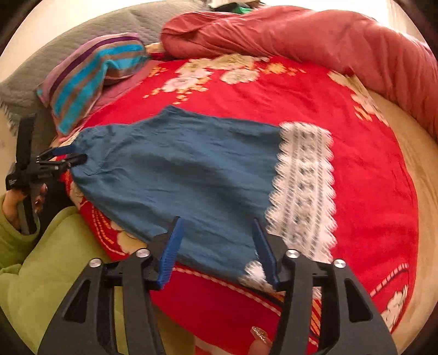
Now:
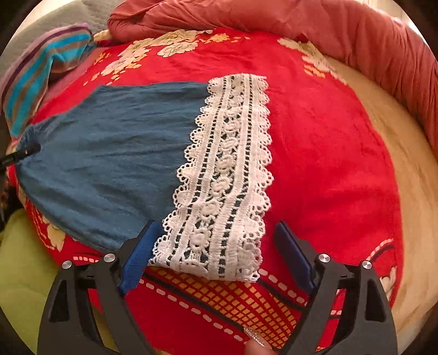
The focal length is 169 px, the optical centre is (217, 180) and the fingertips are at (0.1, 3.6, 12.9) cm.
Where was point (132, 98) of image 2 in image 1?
[209, 130]
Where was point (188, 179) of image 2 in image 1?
[275, 221]
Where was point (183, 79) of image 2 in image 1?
[255, 115]
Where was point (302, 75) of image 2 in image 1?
[354, 120]
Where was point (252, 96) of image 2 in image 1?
[320, 151]
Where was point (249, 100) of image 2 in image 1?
[318, 154]
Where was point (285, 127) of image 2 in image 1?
[341, 174]
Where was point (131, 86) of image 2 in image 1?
[204, 114]
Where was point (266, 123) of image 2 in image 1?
[331, 179]
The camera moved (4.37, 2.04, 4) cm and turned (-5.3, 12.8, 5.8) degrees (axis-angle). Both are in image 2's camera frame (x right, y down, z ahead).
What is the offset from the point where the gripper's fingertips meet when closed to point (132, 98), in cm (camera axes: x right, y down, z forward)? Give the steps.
Match in image 1: (209, 130)
Lens distortion: too large to triangulate
Estimated depth: about 19.6 cm
Right of the camera: about -12.0 cm
Down from the camera: about -11.7 cm
From the fingertips = (right, down, depth) - fingertips = (-12.0, -11.7, 19.6) - (0.1, 3.6, 12.9) = (-12.1, -15.3, 6.7) cm
Between the fingers? no
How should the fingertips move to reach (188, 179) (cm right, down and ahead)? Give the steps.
Match in image 1: (275, 221)
Lens distortion: too large to triangulate
Estimated depth: about 12.0 cm
Right of the camera = (x - centre x) * depth / focal length = (188 - 217) * 12.0 / 169 = -2.1 cm
Down from the camera = (y - centre y) * depth / focal length = (179 - 180) * 12.0 / 169 = -0.1 cm
From the fingertips = (right, down, depth) - fingertips = (-2.1, -0.1, 12.0) - (0.1, 3.6, 12.9) = (-2.2, -3.7, -0.9) cm
Between the fingers? no
